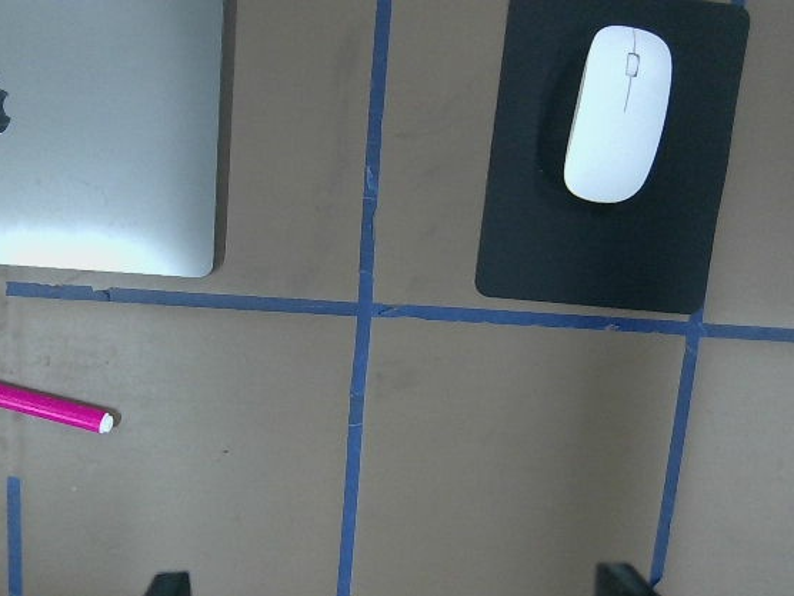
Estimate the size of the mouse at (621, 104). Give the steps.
True span: about 11.2 cm
Edge pixels: (602, 202), (637, 28)
Apparent span = sqrt((637 - 602)^2 + (202 - 28)^2) = 177 px
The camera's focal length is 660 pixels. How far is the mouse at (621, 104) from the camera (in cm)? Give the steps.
Distance from the camera = focal length * true span / apparent span = 660 * 11.2 / 177 = 41.8 cm
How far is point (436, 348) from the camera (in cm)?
47.4
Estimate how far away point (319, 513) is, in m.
0.492
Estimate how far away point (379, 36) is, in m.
0.438
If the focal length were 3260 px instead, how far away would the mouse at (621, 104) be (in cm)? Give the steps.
Distance from the camera = focal length * true span / apparent span = 3260 * 11.2 / 177 = 206.3 cm
